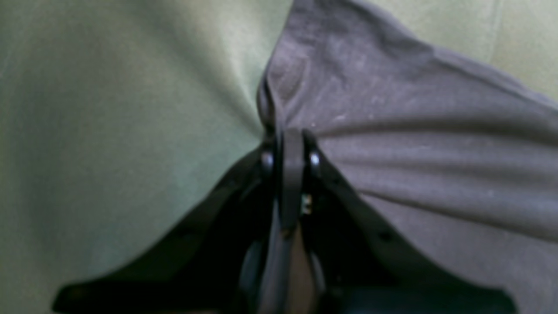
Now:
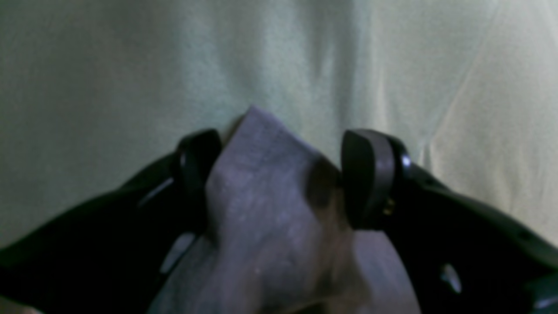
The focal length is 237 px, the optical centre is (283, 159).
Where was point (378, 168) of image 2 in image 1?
moved
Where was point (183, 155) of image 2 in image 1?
on the gripper
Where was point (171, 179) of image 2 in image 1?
on the gripper
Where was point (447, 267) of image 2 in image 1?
on the gripper
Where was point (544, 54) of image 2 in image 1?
out of view
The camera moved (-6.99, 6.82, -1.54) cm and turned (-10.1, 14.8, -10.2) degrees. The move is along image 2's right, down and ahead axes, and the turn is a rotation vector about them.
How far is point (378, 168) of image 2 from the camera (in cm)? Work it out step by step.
In image 1: it moved, so can't triangulate
Estimated depth ≈ 7.6 cm
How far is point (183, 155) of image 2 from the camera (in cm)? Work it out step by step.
In image 1: it moves with the camera, so can't triangulate
Estimated depth ≈ 7.8 cm
